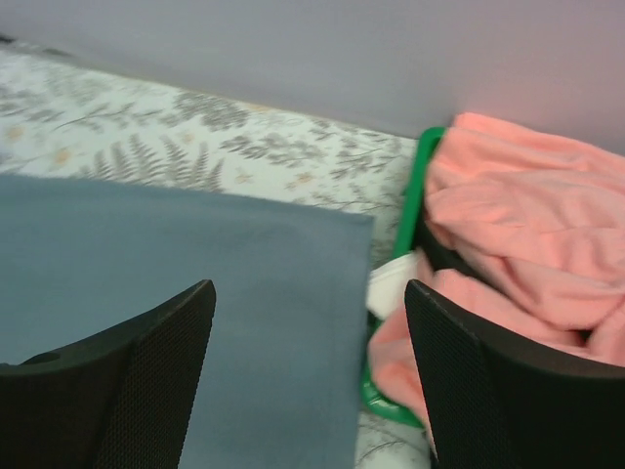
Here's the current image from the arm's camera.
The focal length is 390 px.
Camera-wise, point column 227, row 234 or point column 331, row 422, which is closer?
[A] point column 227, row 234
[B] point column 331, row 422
B
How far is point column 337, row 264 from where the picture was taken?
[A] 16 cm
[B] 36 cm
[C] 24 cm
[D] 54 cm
B
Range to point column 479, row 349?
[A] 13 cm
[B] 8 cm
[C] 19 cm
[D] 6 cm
B
